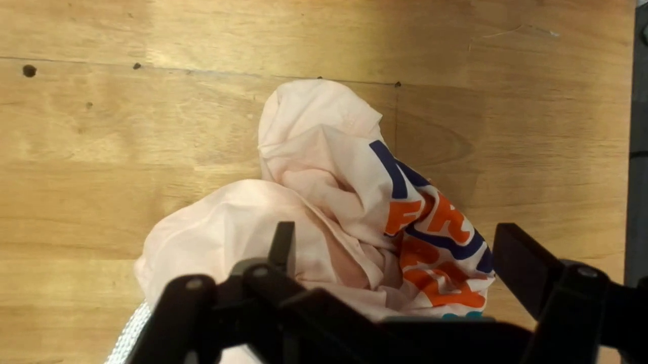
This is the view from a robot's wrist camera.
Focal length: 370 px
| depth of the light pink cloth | 25.9 centimetres |
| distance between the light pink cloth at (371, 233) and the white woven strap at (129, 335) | 21.0 centimetres |
